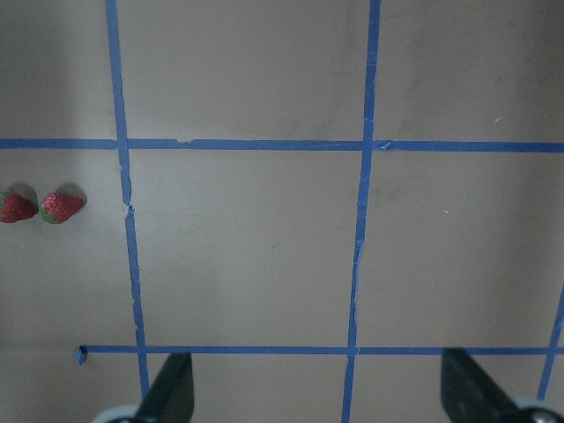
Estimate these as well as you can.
[request] Where is the strawberry at (59, 206) vertically relative to where my hand is pointing, in the wrist camera image (cm)? Roughly is fine.
[reply] up by 4 cm
[request] Given the gripper's current pointing direction, how far ahead of the fingertips is the strawberry at (59, 206) (cm)? Roughly is fine.
[reply] 24 cm
[request] From the jaws, how far left or right is the strawberry at (59, 206) (cm)? Roughly is fine.
[reply] left by 23 cm
